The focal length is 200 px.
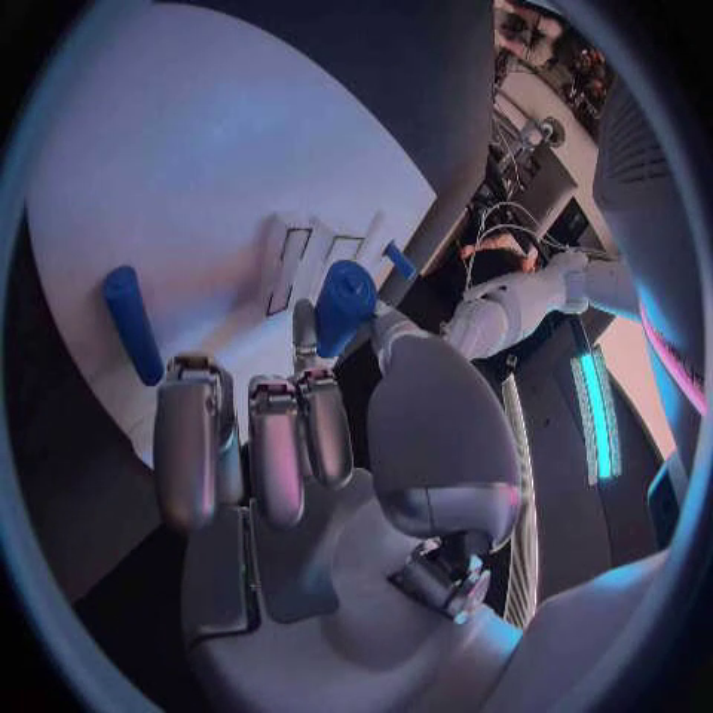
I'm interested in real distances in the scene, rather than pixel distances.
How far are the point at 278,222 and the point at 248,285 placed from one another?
37 millimetres

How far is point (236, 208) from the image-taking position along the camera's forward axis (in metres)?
0.076

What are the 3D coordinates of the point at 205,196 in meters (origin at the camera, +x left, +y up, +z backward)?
(0.060, 0.052, -0.060)

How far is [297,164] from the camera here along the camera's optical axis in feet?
0.275

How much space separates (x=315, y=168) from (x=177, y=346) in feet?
0.375

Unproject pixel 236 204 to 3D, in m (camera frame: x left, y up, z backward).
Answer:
(0.053, 0.056, -0.074)

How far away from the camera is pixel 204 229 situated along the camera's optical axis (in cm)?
6.8

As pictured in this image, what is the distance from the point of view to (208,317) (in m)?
0.100

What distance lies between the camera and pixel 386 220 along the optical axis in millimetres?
200

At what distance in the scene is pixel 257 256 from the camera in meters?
0.105

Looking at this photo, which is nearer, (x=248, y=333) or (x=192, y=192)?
(x=192, y=192)

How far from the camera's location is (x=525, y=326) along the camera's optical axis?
0.994 feet

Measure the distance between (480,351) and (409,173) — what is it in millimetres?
249

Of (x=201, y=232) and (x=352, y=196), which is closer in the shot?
(x=201, y=232)

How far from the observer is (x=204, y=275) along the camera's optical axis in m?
0.083

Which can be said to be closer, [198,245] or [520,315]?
[198,245]

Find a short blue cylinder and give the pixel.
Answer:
(343, 296)

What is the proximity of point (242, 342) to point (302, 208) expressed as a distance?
0.090m
